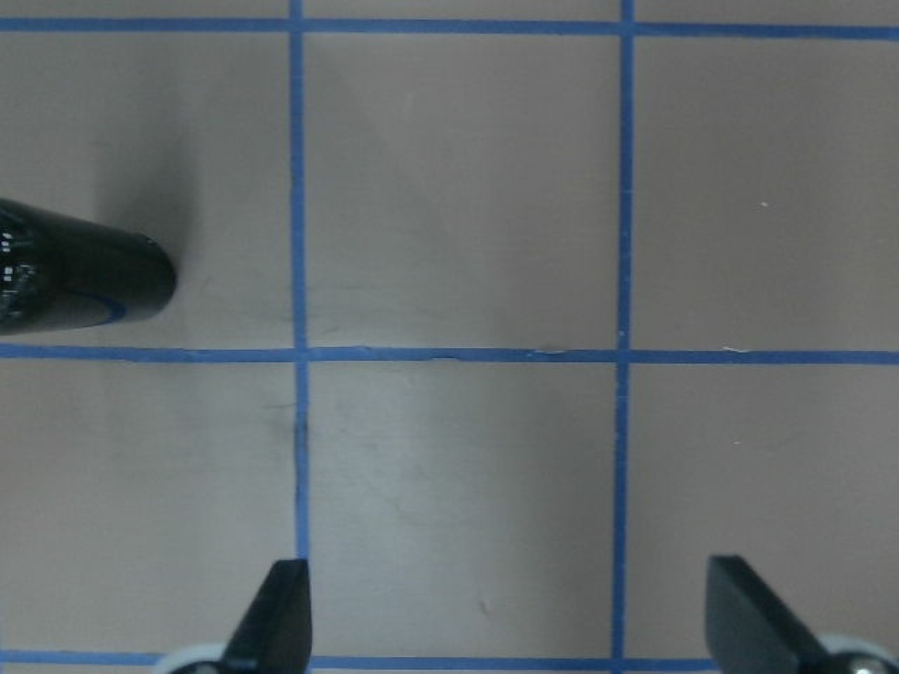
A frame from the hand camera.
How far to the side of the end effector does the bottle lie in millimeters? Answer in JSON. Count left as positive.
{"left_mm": 222}
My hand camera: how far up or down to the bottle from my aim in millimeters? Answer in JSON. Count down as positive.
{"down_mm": -73}
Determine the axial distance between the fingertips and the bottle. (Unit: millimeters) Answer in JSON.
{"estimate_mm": 208}
